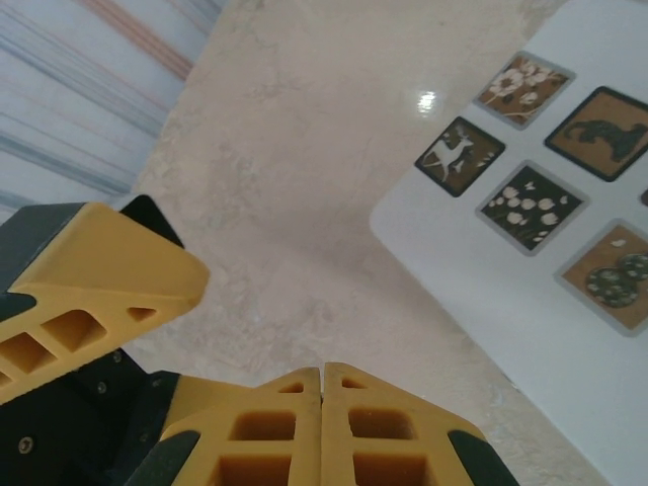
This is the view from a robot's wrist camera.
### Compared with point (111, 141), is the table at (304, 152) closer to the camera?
yes

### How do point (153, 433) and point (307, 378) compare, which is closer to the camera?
point (307, 378)

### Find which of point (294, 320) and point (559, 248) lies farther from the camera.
point (294, 320)

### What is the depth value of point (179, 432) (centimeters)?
around 6.4 cm

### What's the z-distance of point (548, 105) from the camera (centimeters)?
around 20.8 cm

